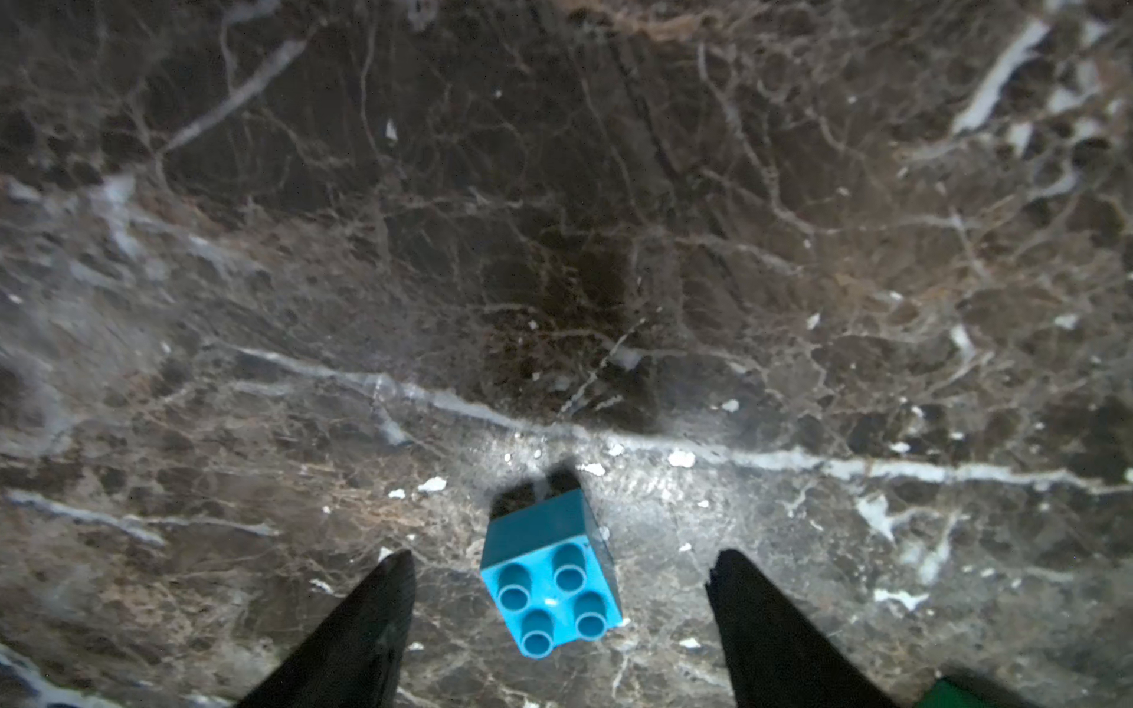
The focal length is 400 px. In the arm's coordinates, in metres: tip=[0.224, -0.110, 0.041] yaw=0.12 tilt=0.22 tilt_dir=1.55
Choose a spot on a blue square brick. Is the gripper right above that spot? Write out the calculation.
Blue square brick: at (544, 561)
Going straight down, the gripper lands at: (555, 527)
Error right in the image ≈ -0.003 m
Error up in the image ≈ -0.008 m
Image right, in the arm's axes = (cos(yaw), sin(yaw)) = (cos(0.12), sin(0.12)) = (0.993, 0.120)
Image up, in the arm's axes = (-sin(yaw), cos(yaw)) = (-0.120, 0.993)
Move = error right * image right + error up * image up = -0.003 * (0.993, 0.120) + (-0.008) * (-0.120, 0.993) = (-0.002, -0.008) m
Goal = tip + move = (0.224, -0.110) + (-0.002, -0.008) = (0.222, -0.118) m
Length of the move = sqrt((-0.002)^2 + (-0.008)^2) = 0.008 m
Lined up (within 0.02 m)? 0.008 < 0.02, so yes
